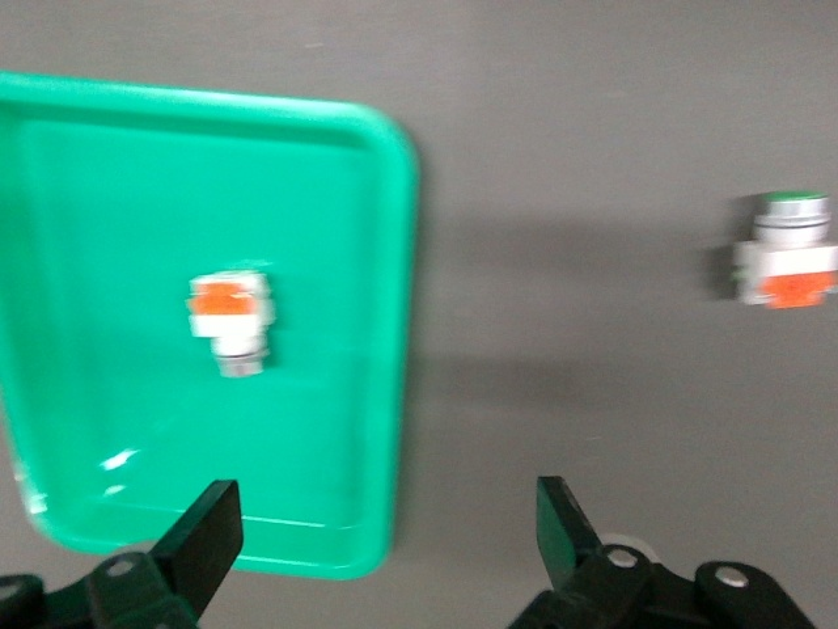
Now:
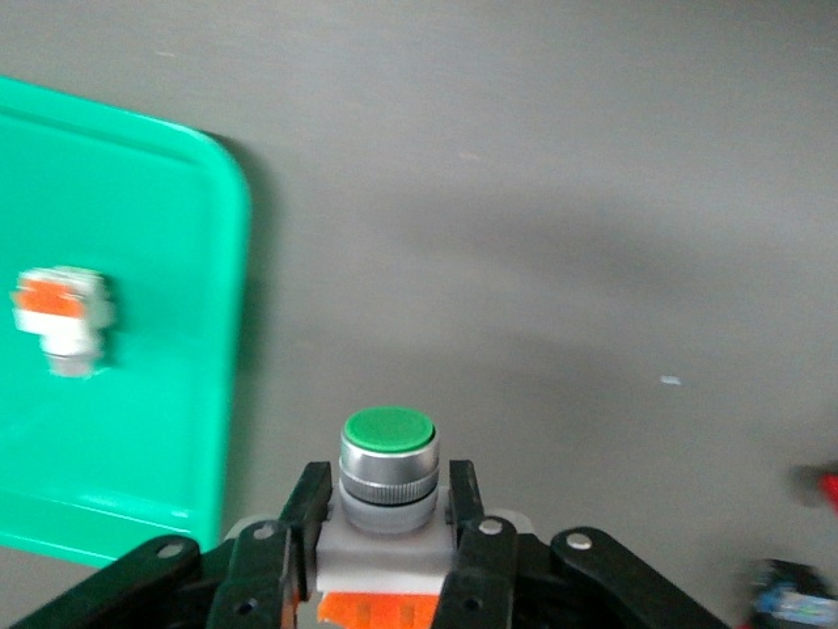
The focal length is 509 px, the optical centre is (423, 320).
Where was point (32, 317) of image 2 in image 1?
[206, 321]
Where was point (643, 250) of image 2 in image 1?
[800, 160]
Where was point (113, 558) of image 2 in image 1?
[287, 563]
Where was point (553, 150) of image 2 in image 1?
[701, 74]
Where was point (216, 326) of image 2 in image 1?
[389, 301]
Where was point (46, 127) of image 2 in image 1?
[206, 137]
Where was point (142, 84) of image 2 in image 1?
[296, 78]
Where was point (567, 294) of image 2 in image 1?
[725, 217]
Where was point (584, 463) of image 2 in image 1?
[754, 392]
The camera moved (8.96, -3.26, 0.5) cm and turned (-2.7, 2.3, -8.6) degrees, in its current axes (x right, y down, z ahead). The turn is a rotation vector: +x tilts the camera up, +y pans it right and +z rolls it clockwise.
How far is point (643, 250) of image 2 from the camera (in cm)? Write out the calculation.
Match in image 1: (800, 160)
Lens distortion: small
Corrected for the turn = (800, 160) rotated by (2.7, -2.3, 8.6) degrees = (795, 195)
Disparity in x = 795 - 643 = 152 px
Pixels from centre = 795 - 423 = 372 px
Depth = (focal length * move right - pixels from centre * move ahead) / disparity = (509 * 8.96 - 372 * 0.5) / 152 = (4560.64 - 186) / 152 = 4374.64 / 152 = 28.8 cm
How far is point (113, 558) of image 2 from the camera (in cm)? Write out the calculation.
Match in image 1: (287, 563)
Lens distortion: small
Corrected for the turn = (287, 563) rotated by (2.7, -2.3, 8.6) degrees = (235, 513)
Disparity in x = 235 - 113 = 122 px
Pixels from centre = 235 - 423 = -188 px
Depth = (focal length * move right - pixels from centre * move ahead) / disparity = (509 * 8.96 - (-188) * 0.5) / 122 = (4560.64 - (-94)) / 122 = 4654.64 / 122 = 38.2 cm
